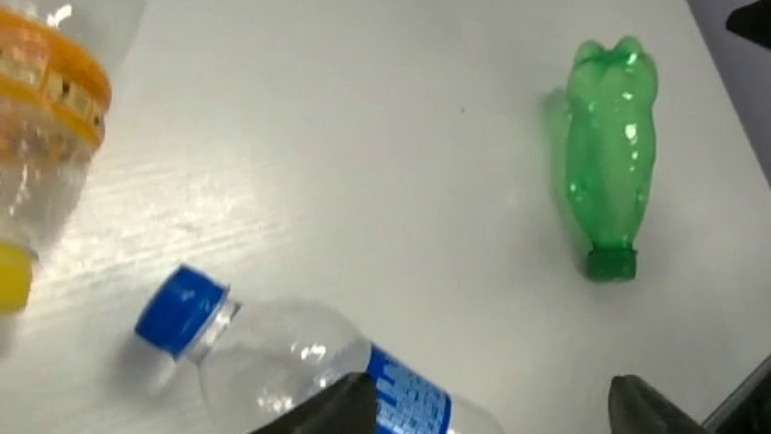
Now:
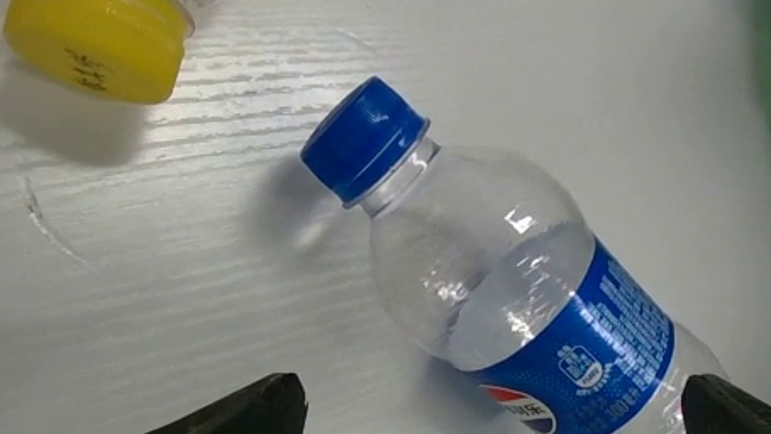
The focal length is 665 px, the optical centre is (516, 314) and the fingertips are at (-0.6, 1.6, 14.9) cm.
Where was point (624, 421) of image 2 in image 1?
out of view
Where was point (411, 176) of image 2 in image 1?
[219, 331]
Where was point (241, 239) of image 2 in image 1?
[98, 397]
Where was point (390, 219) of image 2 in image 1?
[212, 364]
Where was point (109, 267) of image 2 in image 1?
out of view
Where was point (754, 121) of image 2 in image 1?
[546, 214]
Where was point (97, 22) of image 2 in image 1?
out of view
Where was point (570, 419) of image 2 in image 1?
out of view
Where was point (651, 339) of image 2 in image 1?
[427, 417]
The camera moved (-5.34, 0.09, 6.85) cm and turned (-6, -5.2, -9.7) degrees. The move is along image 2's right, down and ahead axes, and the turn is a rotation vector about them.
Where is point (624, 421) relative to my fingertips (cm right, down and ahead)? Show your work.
Match in image 1: out of view, so can't triangulate
Depth by eye ≈ 19.1 cm
Right of the camera = (x − centre x) × depth ÷ focal length = (624 − 516) × 19.1 ÷ 665 = 3.1 cm
Down from the camera = (y − centre y) × depth ÷ focal length = (421 − 314) × 19.1 ÷ 665 = 3.1 cm
Offset = (right, down, depth) − fingertips = (3.1, 3.1, 19.1) − (-0.6, 1.6, 14.9) = (3.7, 1.5, 4.2) cm
Between the fingers? no
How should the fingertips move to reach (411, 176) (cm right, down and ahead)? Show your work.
Match in image 1: (219, 331)
Lens distortion: small
With the camera's turn undone = (219, 331) rotated by (6, 5.2, 9.7) degrees = (294, 218)
Shift in x = 294 − 411 = -117 px
Pixels from centre = 294 − 516 = -222 px
Depth = (focal length × move right − pixels from centre × move ahead) ÷ shift = (665 × (-5.34) − (-222) × 6.85) ÷ (-117) = (-3551.1 − (-1520.7)) ÷ (-117) = -2030.4 ÷ (-117) = 17.4 cm
Right of the camera = (x − centre x) × depth ÷ focal length = (411 − 516) × 17.4 ÷ 665 = -2.7 cm
Down from the camera = (y − centre y) × depth ÷ focal length = (176 − 314) × 17.4 ÷ 665 = -3.6 cm
Offset = (right, down, depth) − fingertips = (-2.7, -3.6, 17.4) − (-0.6, 1.6, 14.9) = (-2.1, -5.2, 2.5) cm
Between the fingers? no
